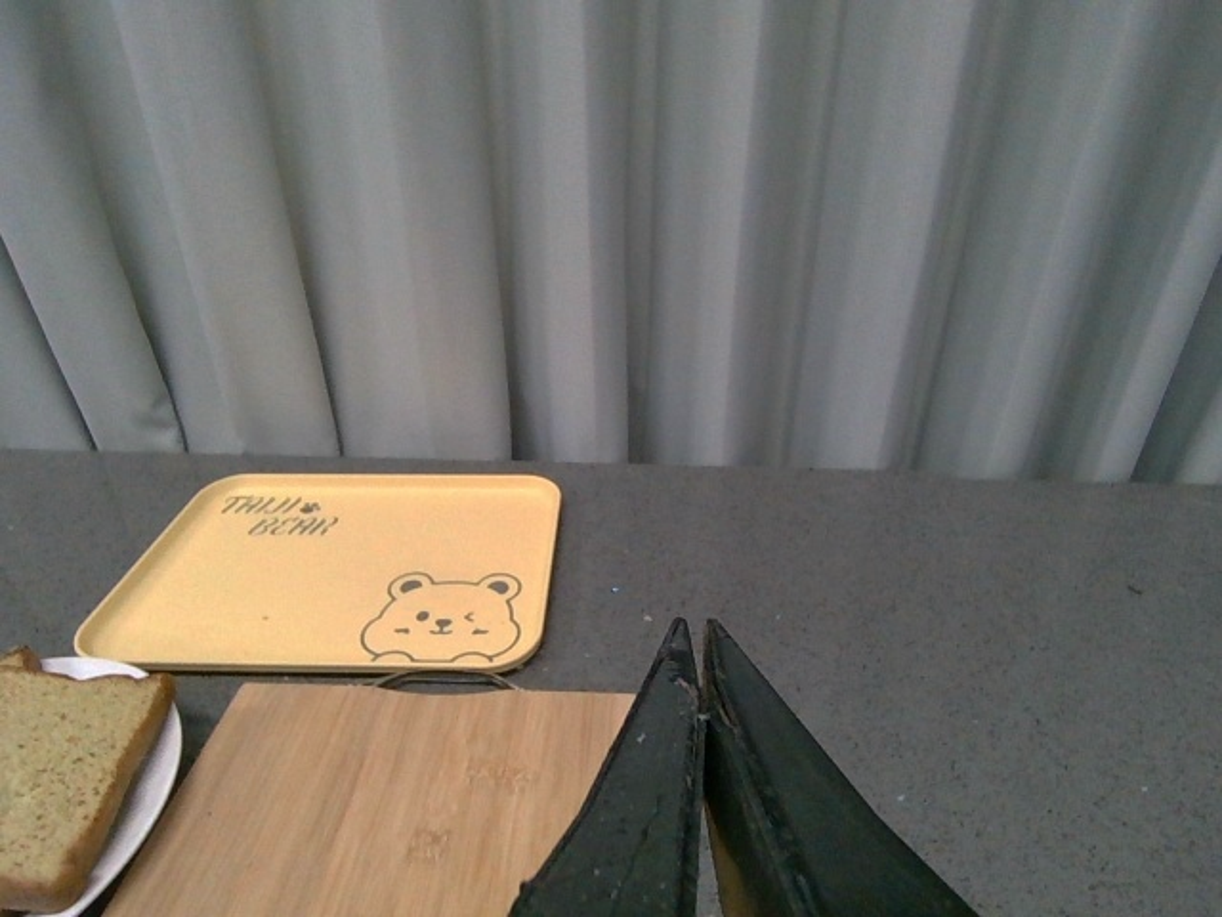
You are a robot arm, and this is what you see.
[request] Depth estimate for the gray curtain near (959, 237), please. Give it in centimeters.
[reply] 63.2 cm
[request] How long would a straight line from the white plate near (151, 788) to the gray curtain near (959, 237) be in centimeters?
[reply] 68.0 cm
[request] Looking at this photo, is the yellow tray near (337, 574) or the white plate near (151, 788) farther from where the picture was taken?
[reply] the yellow tray
